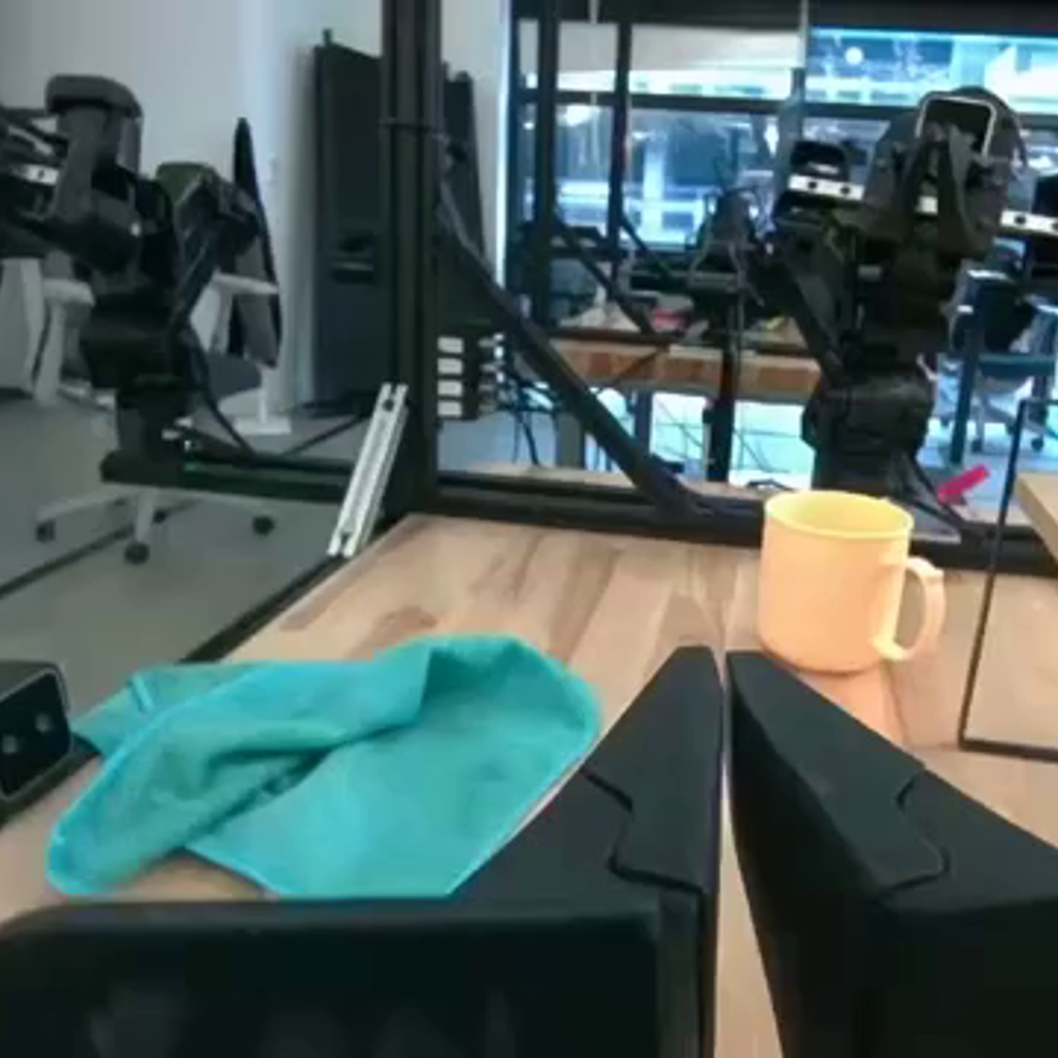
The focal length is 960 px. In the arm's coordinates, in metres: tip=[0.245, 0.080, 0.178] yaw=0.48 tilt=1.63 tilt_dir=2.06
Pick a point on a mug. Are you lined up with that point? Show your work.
Mug: at (836, 542)
Where the gripper would land if lowered vertically: below the picture
Gap right in the picture ≈ 0.096 m
Gap up in the picture ≈ 0.408 m
Picture right, in the arm's axes = (cos(yaw), sin(yaw)) = (cos(0.48), sin(0.48)) = (0.887, 0.462)
Picture up, in the arm's axes = (-sin(yaw), cos(yaw)) = (-0.462, 0.887)
Move = gap right · picture right + gap up · picture up = 0.096 · (0.887, 0.462) + 0.408 · (-0.462, 0.887) = (-0.103, 0.406) m
New position = tip + move = (0.245, 0.080) + (-0.103, 0.406) = (0.142, 0.486) m
Length of the move = √((-0.103)² + 0.406²) = 0.419 m
Lined up (within 0.02 m)? 0.419 ≥ 0.02, so no
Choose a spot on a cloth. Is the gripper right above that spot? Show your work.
Cloth: at (345, 777)
Where the gripper would land if lowered vertically: below the picture
Gap right in the picture ≈ -0.133 m
Gap up in the picture ≈ 0.258 m
Picture right, in the arm's axes = (cos(yaw), sin(yaw)) = (cos(0.48), sin(0.48)) = (0.887, 0.462)
Picture up, in the arm's axes = (-sin(yaw), cos(yaw)) = (-0.462, 0.887)
Move = gap right · picture right + gap up · picture up = -0.133 · (0.887, 0.462) + 0.258 · (-0.462, 0.887) = (-0.237, 0.167) m
New position = tip + move = (0.245, 0.080) + (-0.237, 0.167) = (0.008, 0.247) m
Length of the move = √((-0.237)² + 0.167²) = 0.290 m
Lined up (within 0.02 m)? 0.290 ≥ 0.02, so no
